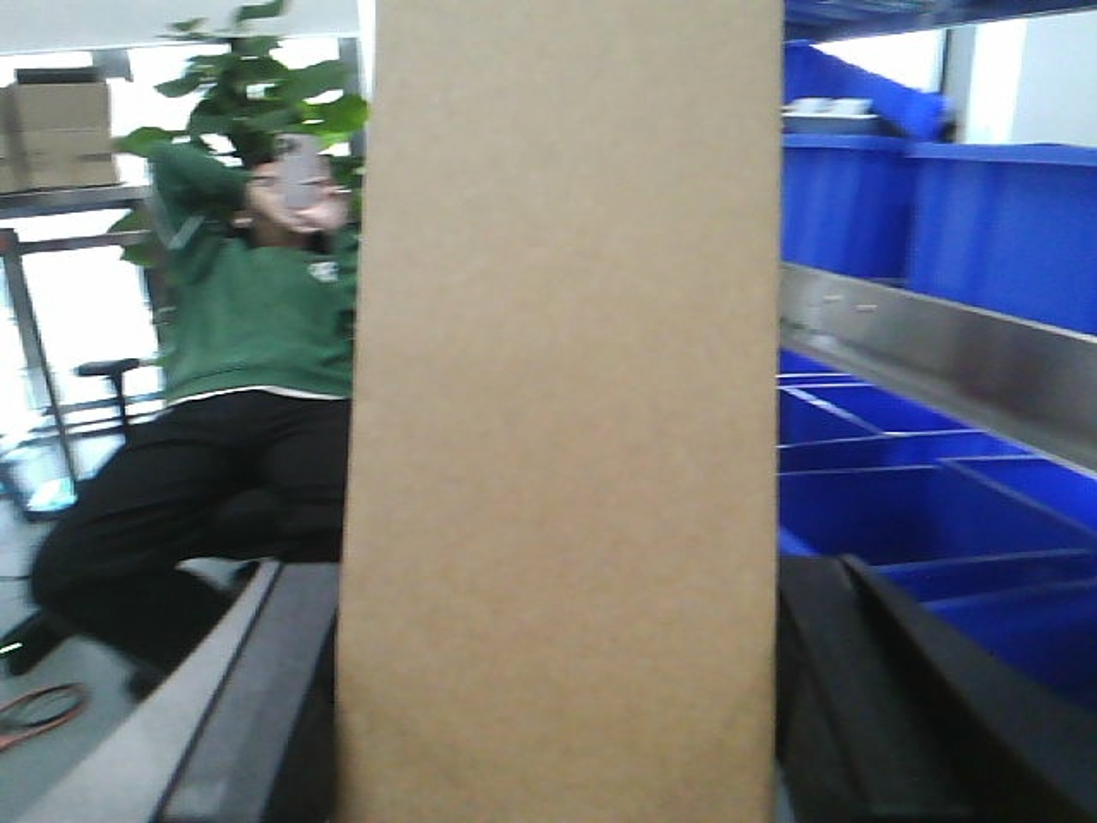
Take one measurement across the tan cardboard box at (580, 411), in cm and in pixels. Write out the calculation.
Real span ≈ 4.5 cm
Edge pixels: (356, 409), (776, 413)
Span in the image = √((776 - 356)² + (413 - 409)²) = 420 px
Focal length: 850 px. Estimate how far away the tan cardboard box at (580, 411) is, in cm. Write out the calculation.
Distance from the camera = focal length × real span / span in the image = 850 × 4.5 / 420 = 9.1 cm
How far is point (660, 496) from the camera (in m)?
0.090
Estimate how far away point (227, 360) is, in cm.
167.0
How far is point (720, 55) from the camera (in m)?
0.093
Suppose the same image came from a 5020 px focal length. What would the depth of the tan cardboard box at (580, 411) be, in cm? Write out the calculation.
Distance from the camera = focal length × real span / span in the image = 5020 × 4.5 / 420 = 53.8 cm
